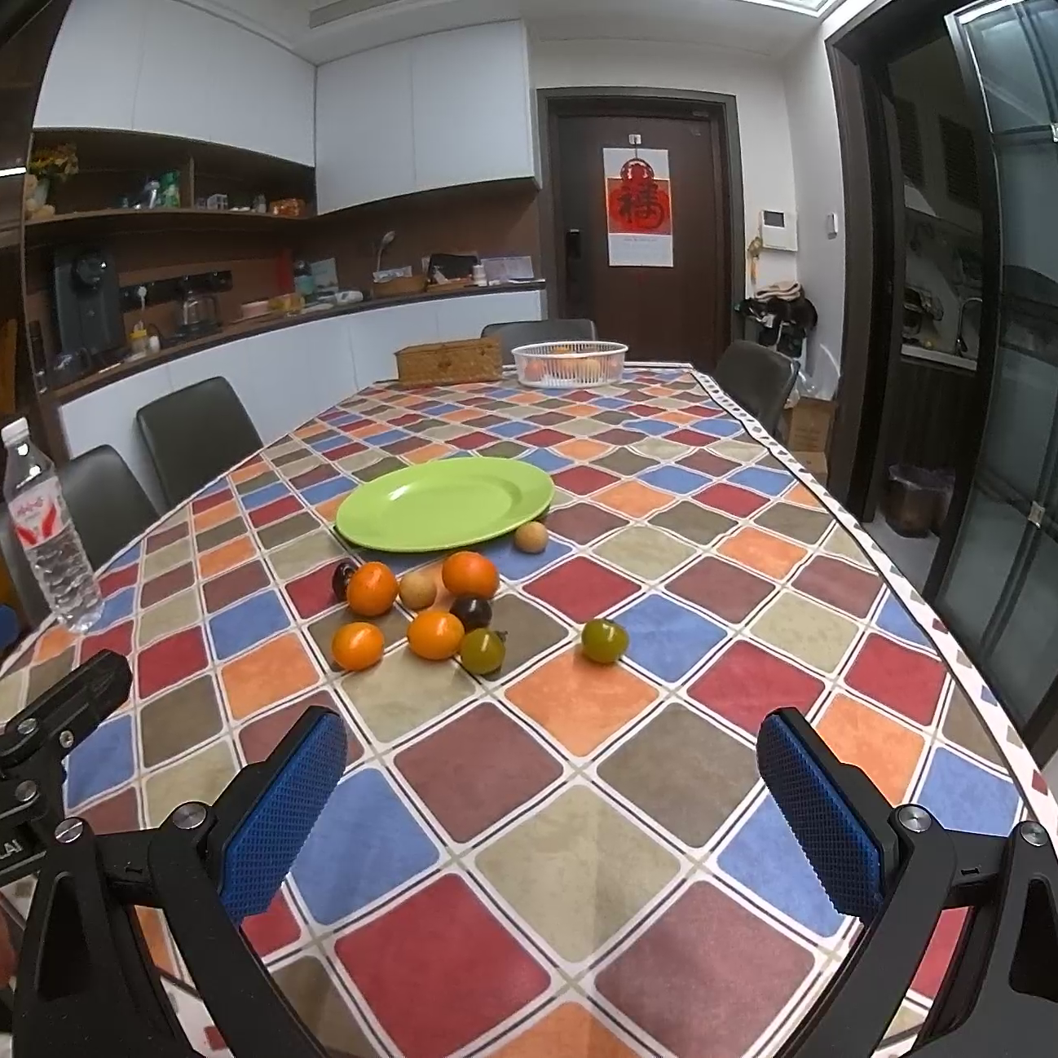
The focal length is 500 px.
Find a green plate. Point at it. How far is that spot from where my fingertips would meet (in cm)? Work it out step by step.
Where the fingertips would meet: pixel (556, 698), depth ~ 12.9 cm
Green plate: pixel (447, 504), depth ~ 51.2 cm
Ahead = object depth - fingertip depth = 51.2 - 12.9 = 38.3 cm
Right of the fingertips ~ -11.0 cm
Down from the fingertips ~ -9.4 cm
Straight-line distance = sqrt(ahead**2 + right**2 + down**2) = sqrt(38.3**2 + (-11.0)**2 + (-9.4)**2) = 40.9 cm
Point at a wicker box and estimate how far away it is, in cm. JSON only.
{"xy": [456, 360], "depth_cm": 112.3}
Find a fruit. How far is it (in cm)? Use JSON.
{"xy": [370, 592], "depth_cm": 33.8}
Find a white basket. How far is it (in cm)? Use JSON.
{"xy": [555, 364], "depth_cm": 100.4}
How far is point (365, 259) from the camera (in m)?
2.087
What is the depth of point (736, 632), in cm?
32.1
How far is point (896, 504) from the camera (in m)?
1.829
